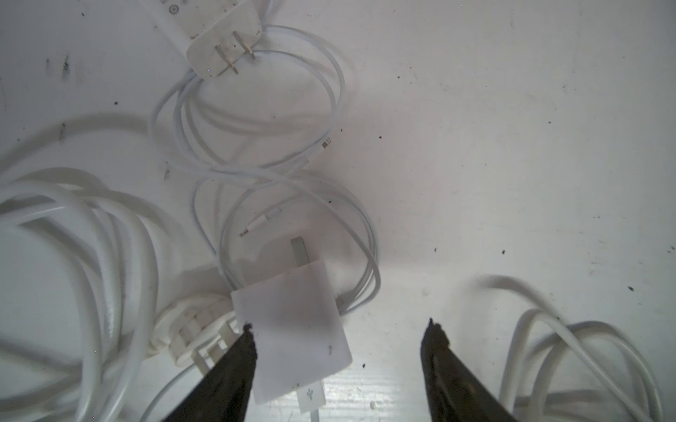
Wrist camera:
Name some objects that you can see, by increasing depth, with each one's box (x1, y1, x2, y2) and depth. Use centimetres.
1. white square power adapter: [231, 261, 352, 411]; 11.5 cm
2. white power plug: [149, 294, 238, 375]; 11.8 cm
3. white square power adapter: [139, 0, 262, 79]; 12.4 cm
4. thick white cable: [10, 226, 103, 422]; 12.7 cm
5. thin white charging cable: [0, 181, 158, 422]; 13.5 cm
6. thick white cable: [0, 181, 121, 359]; 13.7 cm
7. thick white cable: [0, 197, 158, 421]; 13.8 cm
8. thin white charging cable: [148, 25, 381, 314]; 15.1 cm
9. thick white cable: [500, 309, 659, 422]; 15.9 cm
10. thick white cable: [525, 326, 663, 422]; 16.0 cm

